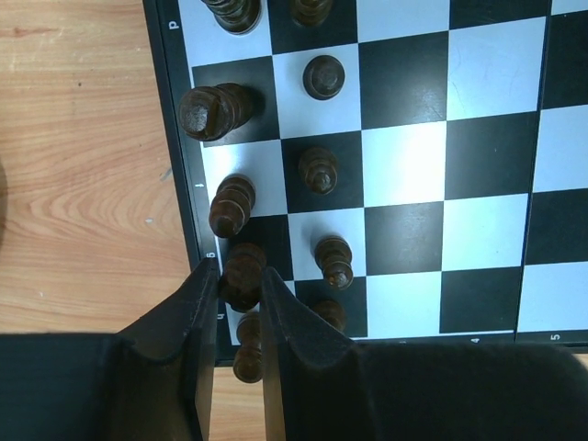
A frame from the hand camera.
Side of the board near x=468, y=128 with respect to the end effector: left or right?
right

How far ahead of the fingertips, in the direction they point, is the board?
4.4 centimeters

